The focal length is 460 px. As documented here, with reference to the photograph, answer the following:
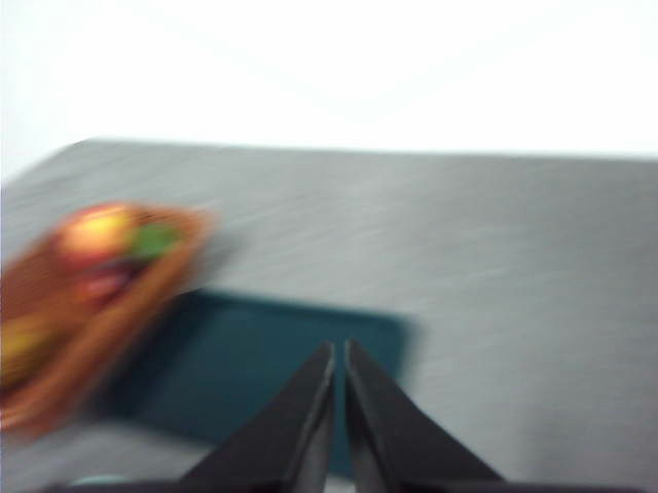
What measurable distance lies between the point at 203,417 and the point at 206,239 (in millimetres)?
275

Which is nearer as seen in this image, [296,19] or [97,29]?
[296,19]

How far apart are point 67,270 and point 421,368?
435 mm

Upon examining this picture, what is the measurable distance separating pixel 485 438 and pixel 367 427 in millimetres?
317

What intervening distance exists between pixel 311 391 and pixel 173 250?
44.2cm

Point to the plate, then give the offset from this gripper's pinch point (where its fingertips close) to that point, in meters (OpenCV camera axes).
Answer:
(258, 371), offset (-0.074, 0.088, 0.307)

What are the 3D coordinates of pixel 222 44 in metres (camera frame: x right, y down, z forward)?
(-0.179, -0.314, 0.728)

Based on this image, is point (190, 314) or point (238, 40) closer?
point (190, 314)

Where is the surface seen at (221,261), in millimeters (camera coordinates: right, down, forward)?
(-144, 20, 576)

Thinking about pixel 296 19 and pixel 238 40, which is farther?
pixel 238 40

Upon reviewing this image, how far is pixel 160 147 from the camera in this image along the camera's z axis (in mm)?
878

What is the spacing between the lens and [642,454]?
1.096ft

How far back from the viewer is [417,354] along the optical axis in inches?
16.86

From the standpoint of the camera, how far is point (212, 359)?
17.67 inches

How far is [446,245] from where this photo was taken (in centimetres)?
54.9

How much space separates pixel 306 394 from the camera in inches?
3.59

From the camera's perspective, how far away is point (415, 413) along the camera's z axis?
0.084 metres

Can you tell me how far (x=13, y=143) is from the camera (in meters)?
1.012
